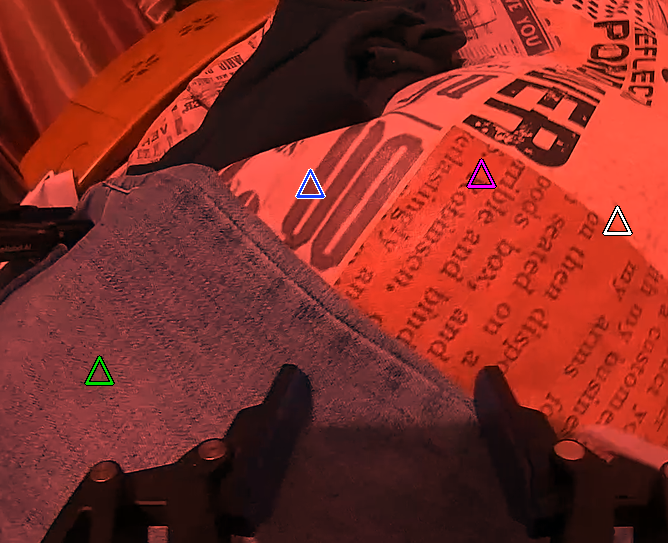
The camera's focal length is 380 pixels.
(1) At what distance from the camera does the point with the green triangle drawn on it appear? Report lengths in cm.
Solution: 11.4
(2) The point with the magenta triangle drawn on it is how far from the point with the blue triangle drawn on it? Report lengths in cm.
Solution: 6.0
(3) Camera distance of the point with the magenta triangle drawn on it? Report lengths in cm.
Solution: 12.2
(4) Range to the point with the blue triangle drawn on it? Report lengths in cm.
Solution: 13.7
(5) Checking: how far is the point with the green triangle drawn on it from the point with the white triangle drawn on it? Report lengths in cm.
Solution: 19.0
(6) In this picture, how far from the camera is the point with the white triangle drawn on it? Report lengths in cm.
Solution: 10.8
